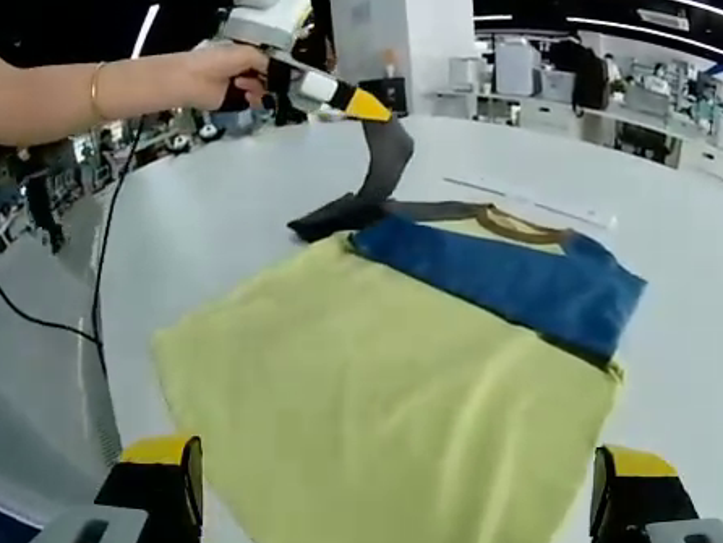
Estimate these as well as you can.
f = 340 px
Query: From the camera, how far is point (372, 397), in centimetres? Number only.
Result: 22.6
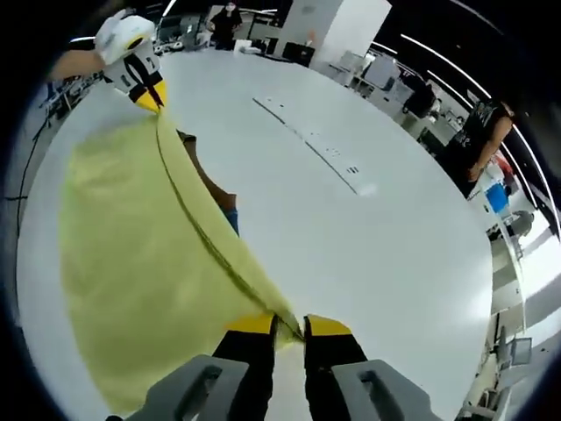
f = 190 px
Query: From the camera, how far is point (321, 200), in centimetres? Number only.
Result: 21.1
